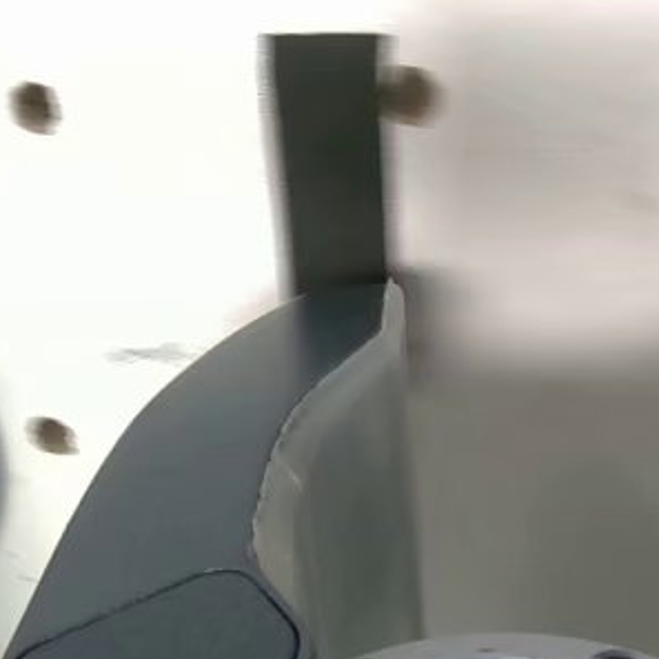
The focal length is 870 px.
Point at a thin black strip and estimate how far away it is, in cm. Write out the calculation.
Position in the image: (331, 158)
Edge pixels: (279, 167), (383, 166)
Size in pixels = sqrt((383 - 279)**2 + (167 - 166)**2) = 104 px
Real size ~ 1.8 cm
Distance = focal length * real size / size in pixels = 870 * 1.8 / 104 = 15.1 cm
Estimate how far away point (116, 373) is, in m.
0.168
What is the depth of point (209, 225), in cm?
15.2
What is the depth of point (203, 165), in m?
0.147
